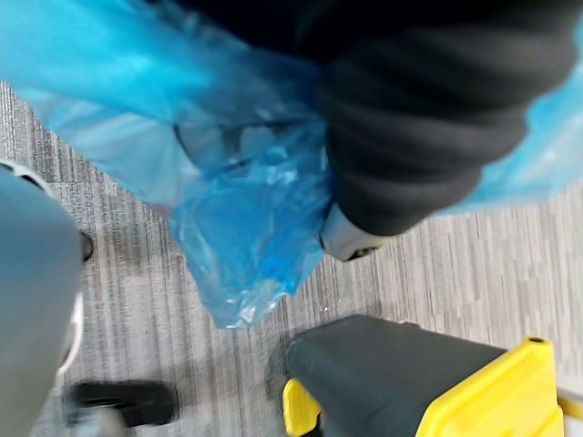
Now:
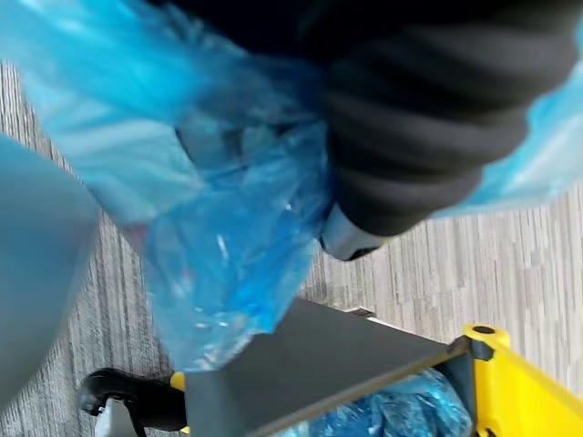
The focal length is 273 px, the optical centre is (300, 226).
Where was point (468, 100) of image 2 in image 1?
on the gripper
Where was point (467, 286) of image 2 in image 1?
[482, 298]
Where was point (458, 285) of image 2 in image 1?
[475, 298]
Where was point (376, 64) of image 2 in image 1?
on the gripper
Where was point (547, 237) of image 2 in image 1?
[539, 253]
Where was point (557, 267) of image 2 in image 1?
[548, 278]
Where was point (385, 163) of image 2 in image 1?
on the gripper
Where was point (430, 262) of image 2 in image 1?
[454, 280]
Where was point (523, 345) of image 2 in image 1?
hidden
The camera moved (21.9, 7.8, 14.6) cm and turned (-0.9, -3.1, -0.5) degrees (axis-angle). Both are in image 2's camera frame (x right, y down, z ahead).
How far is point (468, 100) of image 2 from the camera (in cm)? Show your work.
Match in image 1: it moves with the camera, so can't triangulate
Depth ≈ 4.4 cm
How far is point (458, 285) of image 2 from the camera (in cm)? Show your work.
Match in image 1: (475, 298)
Lens distortion: small
Without the rotation = (475, 298) rotated by (0.9, 3.1, 0.5) degrees = (495, 298)
Parallax in x = 495 − 458 = 37 px
Pixels from centre = 495 − 300 = 195 px
Depth = (focal length × move right − pixels from centre × move ahead) / parallax = (273 × 21.9 − 195 × 14.6) / 37 = (5978.7 − 2847) / 37 = 3131.7 / 37 = 84.6 cm
